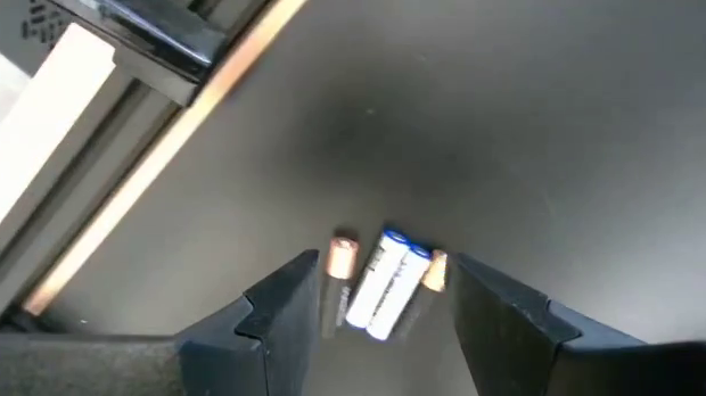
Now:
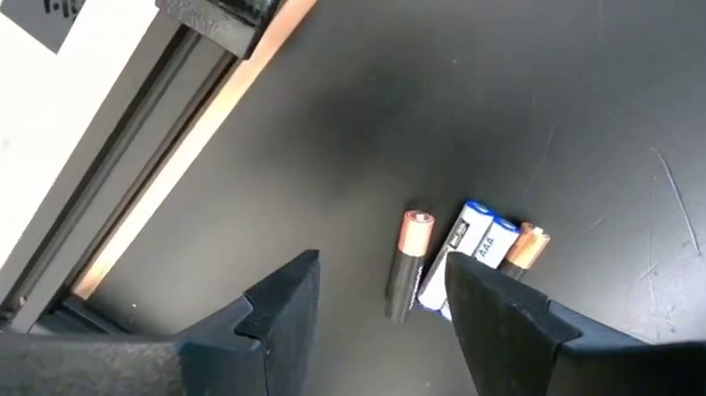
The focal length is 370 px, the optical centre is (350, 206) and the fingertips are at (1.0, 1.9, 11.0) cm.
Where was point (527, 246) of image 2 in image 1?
[438, 270]
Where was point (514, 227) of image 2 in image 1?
[426, 253]
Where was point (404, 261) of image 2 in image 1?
[332, 282]
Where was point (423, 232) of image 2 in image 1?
[348, 257]
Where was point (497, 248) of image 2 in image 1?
[411, 273]
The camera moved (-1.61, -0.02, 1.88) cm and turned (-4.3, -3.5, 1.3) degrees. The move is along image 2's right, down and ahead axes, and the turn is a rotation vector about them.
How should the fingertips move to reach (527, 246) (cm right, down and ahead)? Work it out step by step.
In image 1: (438, 270)
Lens distortion: small
Without the rotation = (438, 270) rotated by (4.3, 3.5, -1.3) degrees = (462, 240)
Shift in x = 462 - 527 = -65 px
Pixels from centre = 462 - 350 = 112 px
Depth = (focal length × move right - pixels from centre × move ahead) / shift = (370 × (-1.61) - 112 × 1.88) / (-65) = (-595.7 - 210.56) / (-65) = -806.26 / (-65) = 12.4 cm
Right of the camera = (x - centre x) × depth / focal length = (527 - 350) × 12.4 / 370 = 5.9 cm
Down from the camera = (y - centre y) × depth / focal length = (246 - 206) × 12.4 / 370 = 1.3 cm
Offset = (right, down, depth) - fingertips = (5.9, 1.3, 12.4) - (1.0, 1.9, 11.0) = (4.9, -0.6, 1.4) cm
Between the fingers? no
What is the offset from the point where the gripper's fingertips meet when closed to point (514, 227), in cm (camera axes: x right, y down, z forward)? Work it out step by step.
In image 1: (426, 253)
Lens distortion: small
Without the rotation = (426, 253) rotated by (4.3, 3.5, -1.3) degrees = (450, 223)
Shift in x = 450 - 514 = -64 px
Pixels from centre = 450 - 350 = 100 px
Depth = (focal length × move right - pixels from centre × move ahead) / shift = (370 × (-1.61) - 100 × 1.88) / (-64) = (-595.7 - 188) / (-64) = -783.7 / (-64) = 12.2 cm
Right of the camera = (x - centre x) × depth / focal length = (514 - 350) × 12.2 / 370 = 5.4 cm
Down from the camera = (y - centre y) × depth / focal length = (227 - 206) × 12.2 / 370 = 0.7 cm
Offset = (right, down, depth) - fingertips = (5.4, 0.7, 12.2) - (1.0, 1.9, 11.0) = (4.4, -1.2, 1.2) cm
Between the fingers? no
